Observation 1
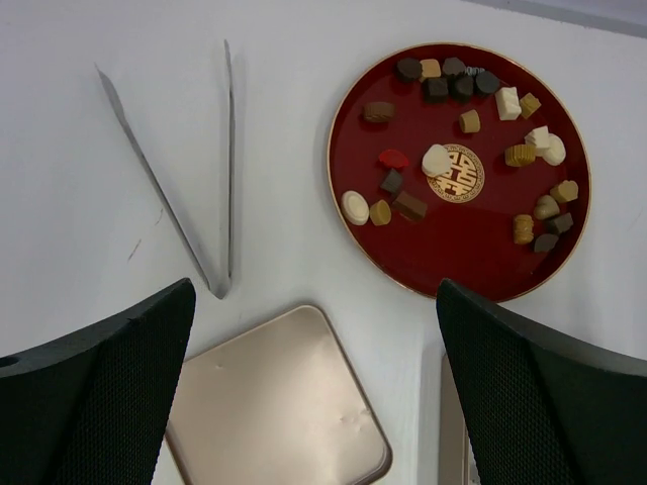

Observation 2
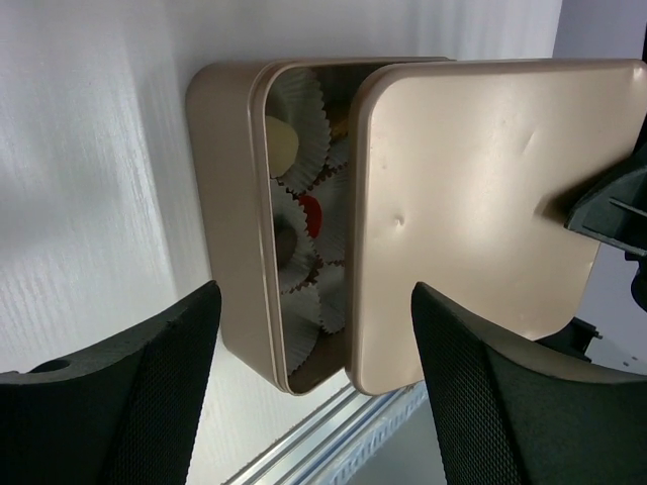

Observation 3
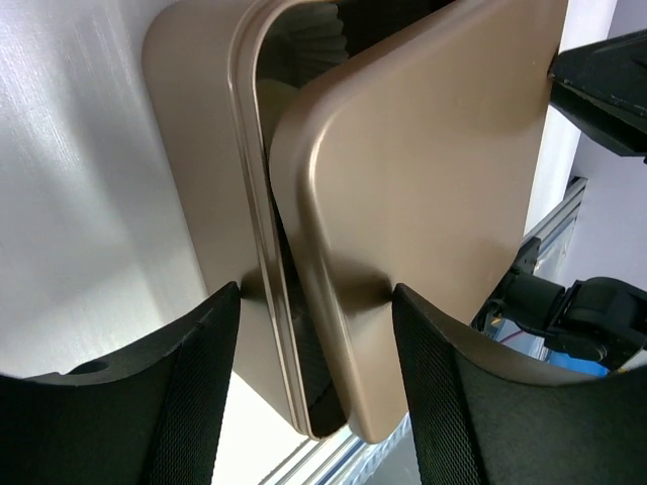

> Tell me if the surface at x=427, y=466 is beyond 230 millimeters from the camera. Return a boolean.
false
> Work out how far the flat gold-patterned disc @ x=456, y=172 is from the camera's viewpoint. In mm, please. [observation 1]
451 millimeters
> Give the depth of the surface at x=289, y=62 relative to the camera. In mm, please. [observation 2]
170 millimeters
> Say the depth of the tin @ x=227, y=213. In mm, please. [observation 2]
202 millimeters
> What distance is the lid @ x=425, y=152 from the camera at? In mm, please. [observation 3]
138 millimeters
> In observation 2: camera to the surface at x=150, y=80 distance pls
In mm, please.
182 millimeters
